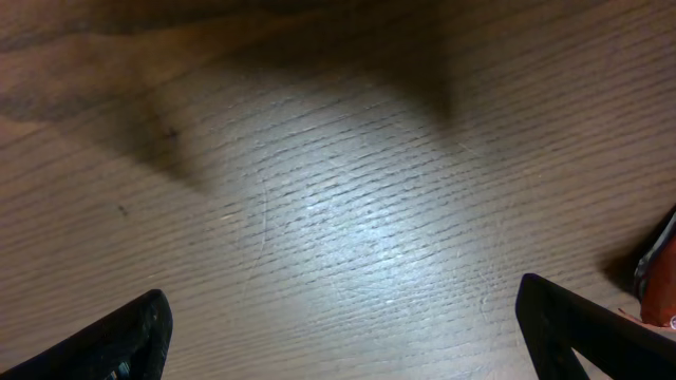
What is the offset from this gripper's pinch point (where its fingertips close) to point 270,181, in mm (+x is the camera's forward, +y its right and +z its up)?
(29, -23, 38)

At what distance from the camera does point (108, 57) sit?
0.104 m

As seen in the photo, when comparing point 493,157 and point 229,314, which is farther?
point 229,314

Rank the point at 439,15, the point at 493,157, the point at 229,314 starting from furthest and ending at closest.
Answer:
1. the point at 229,314
2. the point at 493,157
3. the point at 439,15

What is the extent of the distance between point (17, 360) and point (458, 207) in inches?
8.31

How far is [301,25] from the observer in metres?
0.102

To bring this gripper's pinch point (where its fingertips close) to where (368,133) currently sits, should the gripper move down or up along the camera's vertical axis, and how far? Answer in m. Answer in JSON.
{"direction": "up", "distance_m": 0.054}

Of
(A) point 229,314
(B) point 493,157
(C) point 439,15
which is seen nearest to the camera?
(C) point 439,15

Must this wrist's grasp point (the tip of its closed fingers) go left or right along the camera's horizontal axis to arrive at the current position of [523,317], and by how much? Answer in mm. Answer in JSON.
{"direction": "right", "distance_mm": 52}

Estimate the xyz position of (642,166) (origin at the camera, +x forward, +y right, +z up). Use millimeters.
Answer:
(126, 114, 8)

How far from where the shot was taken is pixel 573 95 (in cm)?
11.4

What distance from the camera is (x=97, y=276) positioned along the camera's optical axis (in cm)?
14.0

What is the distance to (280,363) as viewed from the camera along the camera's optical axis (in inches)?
6.51

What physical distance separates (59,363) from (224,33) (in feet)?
0.295

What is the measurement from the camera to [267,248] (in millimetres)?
136

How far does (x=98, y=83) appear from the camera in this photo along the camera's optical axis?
0.107 m

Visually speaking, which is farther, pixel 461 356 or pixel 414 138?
pixel 461 356

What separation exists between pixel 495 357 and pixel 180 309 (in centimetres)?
15.2

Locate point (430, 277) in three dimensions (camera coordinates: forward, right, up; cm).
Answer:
(14.5, 4.0, -3.8)

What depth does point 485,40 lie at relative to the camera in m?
0.105

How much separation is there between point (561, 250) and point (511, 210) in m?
0.032

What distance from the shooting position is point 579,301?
0.247 ft

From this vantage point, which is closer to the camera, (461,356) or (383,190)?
(383,190)

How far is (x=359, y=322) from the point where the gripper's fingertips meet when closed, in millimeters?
67

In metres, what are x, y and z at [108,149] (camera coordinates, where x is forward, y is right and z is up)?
(0.117, -0.078, 0.013)

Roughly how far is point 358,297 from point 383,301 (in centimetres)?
1.2
